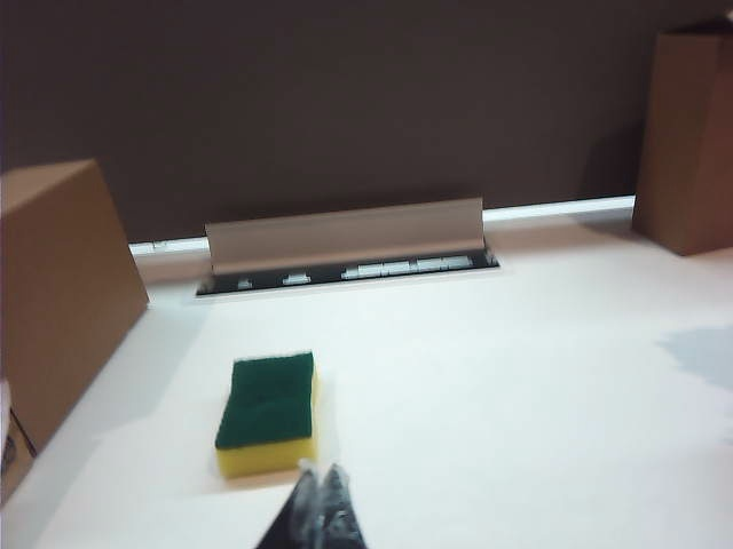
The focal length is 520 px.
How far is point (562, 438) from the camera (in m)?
0.39
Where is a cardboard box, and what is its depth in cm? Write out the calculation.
Position in the image: (683, 211)
Opposite edges: (682, 29), (682, 254)
Size in pixels = 254 - 29 = 225 px
Real size ≈ 24.8 cm
Distance from the camera = focal length · real size / size in pixels = 520 · 24.8 / 225 = 57.3 cm
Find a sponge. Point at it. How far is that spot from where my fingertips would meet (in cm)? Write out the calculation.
Where the fingertips would meet: at (324, 475), depth ≈ 9.6 cm
Sponge: at (266, 434), depth ≈ 37.6 cm
Ahead = object depth - fingertip depth = 37.6 - 9.6 = 28.0 cm
Right of the fingertips ≈ -6.8 cm
Down from the fingertips ≈ 7.9 cm
Distance = √(ahead² + right² + down²) = √(28.0² + (-6.8)² + 7.9²) = 29.9 cm
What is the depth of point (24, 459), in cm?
39.6
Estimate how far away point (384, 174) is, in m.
0.70
